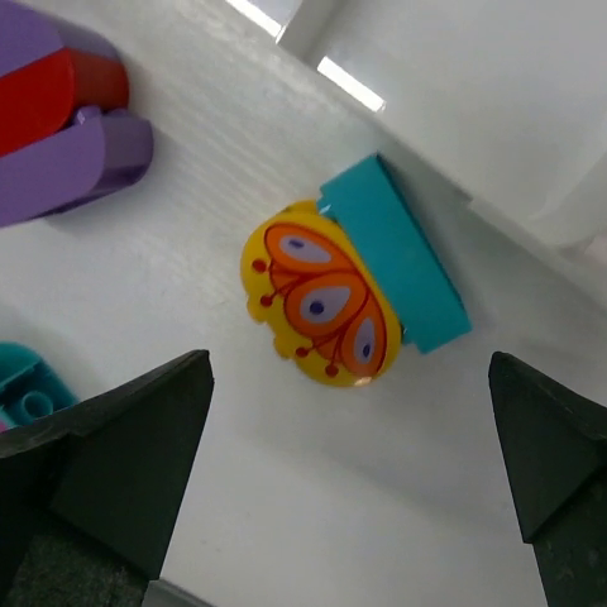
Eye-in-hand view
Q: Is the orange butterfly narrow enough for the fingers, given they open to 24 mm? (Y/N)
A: N.
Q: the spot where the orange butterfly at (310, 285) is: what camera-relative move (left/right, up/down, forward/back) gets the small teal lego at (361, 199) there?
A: 16 mm left, 25 mm down and 9 mm forward.
